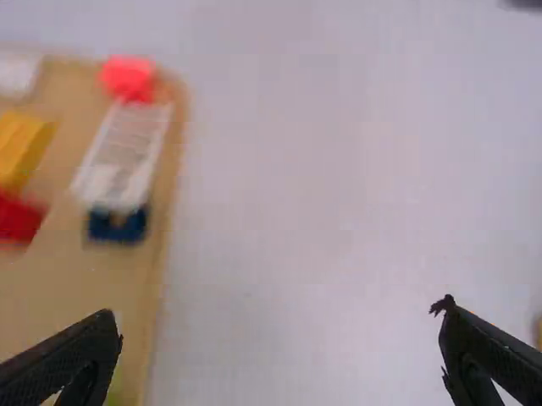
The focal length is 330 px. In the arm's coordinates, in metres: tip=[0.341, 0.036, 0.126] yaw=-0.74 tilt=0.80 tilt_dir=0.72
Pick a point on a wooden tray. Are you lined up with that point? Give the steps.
Wooden tray: at (158, 278)
Spot straight below the gripper: (256, 322)
Gap right in the image: about -0.074 m
Gap up in the image: about 0.032 m
Image right, in the arm's axes = (cos(yaw), sin(yaw)) = (cos(-0.74), sin(-0.74)) = (0.738, -0.674)
Image up, in the arm's axes = (-sin(yaw), cos(yaw)) = (0.674, 0.738)
Move = gap right * image right + gap up * image up = -0.074 * (0.738, -0.674) + 0.032 * (0.674, 0.738) = (-0.033, 0.073) m
Goal = tip + move = (0.341, 0.036) + (-0.033, 0.073) = (0.308, 0.109) m
Length of the move = sqrt((-0.033)^2 + 0.073^2) = 0.080 m
Lined up (within 0.02 m)? 0.080 >= 0.02, so no
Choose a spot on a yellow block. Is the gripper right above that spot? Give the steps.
Yellow block: at (23, 150)
Spot straight below the gripper: (256, 322)
Gap right in the image: about -0.170 m
Gap up in the image: about 0.117 m
Image right, in the arm's axes = (cos(yaw), sin(yaw)) = (cos(-0.74), sin(-0.74)) = (0.738, -0.674)
Image up, in the arm's axes = (-sin(yaw), cos(yaw)) = (0.674, 0.738)
Move = gap right * image right + gap up * image up = -0.170 * (0.738, -0.674) + 0.117 * (0.674, 0.738) = (-0.047, 0.201) m
Goal = tip + move = (0.341, 0.036) + (-0.047, 0.201) = (0.294, 0.237) m
Length of the move = sqrt((-0.047)^2 + 0.201^2) = 0.206 m
Lined up (within 0.02 m)? 0.206 >= 0.02, so no
